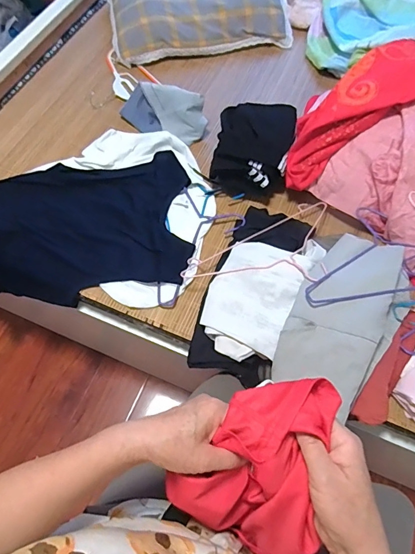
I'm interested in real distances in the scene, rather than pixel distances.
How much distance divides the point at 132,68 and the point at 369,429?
3.670 feet

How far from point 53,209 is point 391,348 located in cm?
76.3

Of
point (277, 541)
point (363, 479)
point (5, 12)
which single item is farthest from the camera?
point (5, 12)

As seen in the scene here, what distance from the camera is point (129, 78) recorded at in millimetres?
1116

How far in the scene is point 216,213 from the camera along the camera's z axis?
0.884 m

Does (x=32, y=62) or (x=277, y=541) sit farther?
(x=32, y=62)

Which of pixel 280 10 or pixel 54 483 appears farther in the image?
pixel 280 10

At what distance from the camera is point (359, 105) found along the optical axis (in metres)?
0.814

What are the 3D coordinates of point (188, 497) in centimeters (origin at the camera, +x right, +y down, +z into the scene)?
(-2.0, 22.6, 39.0)

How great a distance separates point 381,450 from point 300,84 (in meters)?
1.014

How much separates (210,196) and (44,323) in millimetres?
652

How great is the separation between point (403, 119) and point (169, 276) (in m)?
0.587

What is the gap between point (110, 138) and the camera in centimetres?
96.4

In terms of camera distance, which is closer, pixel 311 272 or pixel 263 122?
pixel 311 272

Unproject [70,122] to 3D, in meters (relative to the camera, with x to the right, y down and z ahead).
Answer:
(-0.373, -0.420, 1.022)

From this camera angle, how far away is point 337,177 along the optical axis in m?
0.852

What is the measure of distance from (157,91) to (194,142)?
0.489 ft

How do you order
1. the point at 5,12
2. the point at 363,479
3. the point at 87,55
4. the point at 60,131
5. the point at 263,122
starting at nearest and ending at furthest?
1. the point at 363,479
2. the point at 263,122
3. the point at 60,131
4. the point at 87,55
5. the point at 5,12

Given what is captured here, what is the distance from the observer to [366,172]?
32.50 inches

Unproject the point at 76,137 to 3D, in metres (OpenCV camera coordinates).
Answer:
(-0.348, -0.372, 1.002)

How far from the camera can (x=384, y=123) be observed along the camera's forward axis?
0.826 m

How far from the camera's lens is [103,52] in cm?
114.5

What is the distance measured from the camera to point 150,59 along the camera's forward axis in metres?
1.117
